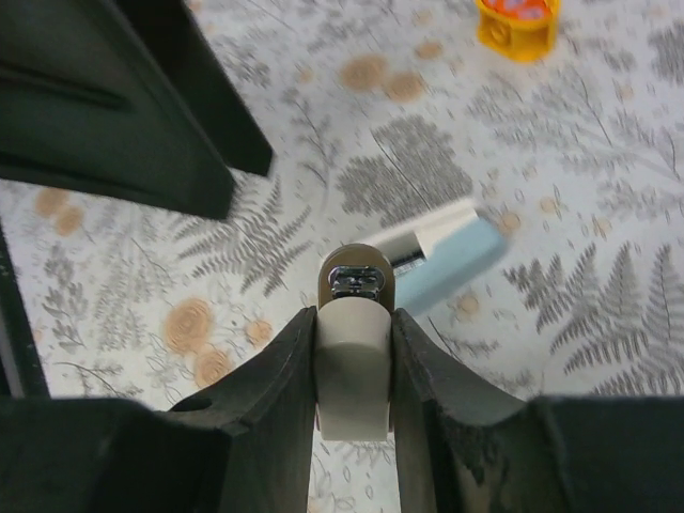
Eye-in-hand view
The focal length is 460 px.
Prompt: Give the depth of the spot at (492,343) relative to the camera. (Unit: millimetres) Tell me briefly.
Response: Approximately 258 mm.

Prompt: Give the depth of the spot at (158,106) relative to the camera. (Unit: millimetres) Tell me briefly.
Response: Approximately 114 mm.

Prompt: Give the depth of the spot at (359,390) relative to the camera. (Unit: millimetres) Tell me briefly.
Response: Approximately 127 mm.

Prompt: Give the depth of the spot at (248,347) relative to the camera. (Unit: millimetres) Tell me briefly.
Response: Approximately 305 mm.

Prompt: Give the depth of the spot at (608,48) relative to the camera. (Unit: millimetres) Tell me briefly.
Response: Approximately 313 mm.

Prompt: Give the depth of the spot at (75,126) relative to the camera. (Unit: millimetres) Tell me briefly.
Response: Approximately 114 mm.

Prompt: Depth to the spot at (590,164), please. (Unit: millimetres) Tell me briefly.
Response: 283 mm, roughly.

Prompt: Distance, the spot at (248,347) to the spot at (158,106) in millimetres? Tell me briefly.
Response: About 214 mm apart.

